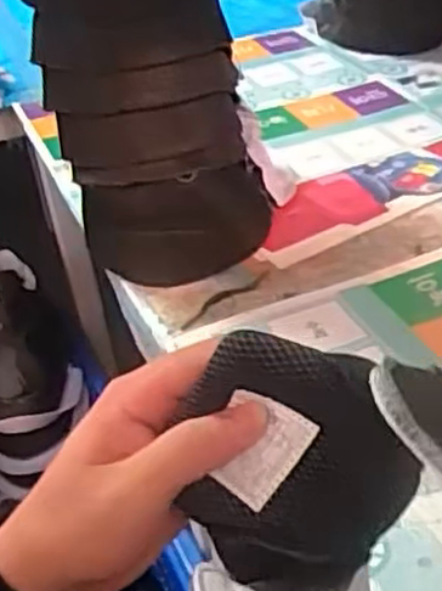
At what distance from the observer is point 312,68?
1231 mm

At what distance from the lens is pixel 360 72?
3.981ft

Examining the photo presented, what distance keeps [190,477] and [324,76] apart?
962mm

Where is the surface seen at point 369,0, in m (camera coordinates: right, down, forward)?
(0.214, -0.422, 1.239)

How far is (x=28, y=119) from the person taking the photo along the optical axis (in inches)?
46.14

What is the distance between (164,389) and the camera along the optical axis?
353 mm

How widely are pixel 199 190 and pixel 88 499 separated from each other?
46.3cm

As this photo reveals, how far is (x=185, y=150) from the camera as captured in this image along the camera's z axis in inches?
29.30

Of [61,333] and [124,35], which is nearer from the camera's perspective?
[124,35]

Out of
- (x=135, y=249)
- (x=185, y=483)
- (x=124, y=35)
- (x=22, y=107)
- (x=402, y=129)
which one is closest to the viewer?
(x=185, y=483)

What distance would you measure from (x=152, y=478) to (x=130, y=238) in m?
0.48

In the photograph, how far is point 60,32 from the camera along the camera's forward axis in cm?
72.5

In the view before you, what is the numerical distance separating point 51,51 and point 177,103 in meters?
0.12

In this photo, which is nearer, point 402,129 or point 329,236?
point 329,236

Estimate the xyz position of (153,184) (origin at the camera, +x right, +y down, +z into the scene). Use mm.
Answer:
(-59, -97, 755)

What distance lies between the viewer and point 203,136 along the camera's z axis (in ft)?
2.47

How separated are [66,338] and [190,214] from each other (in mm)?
568

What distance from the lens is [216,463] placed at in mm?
336

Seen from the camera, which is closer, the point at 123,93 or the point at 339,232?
the point at 123,93

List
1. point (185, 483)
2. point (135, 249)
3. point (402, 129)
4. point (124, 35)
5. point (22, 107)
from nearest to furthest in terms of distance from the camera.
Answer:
point (185, 483)
point (124, 35)
point (135, 249)
point (402, 129)
point (22, 107)

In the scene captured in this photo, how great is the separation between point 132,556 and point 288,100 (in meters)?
0.89

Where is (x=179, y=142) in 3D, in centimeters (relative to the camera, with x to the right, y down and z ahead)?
(-3.6, -13.0, 74.2)

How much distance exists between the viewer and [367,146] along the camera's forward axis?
1028 millimetres
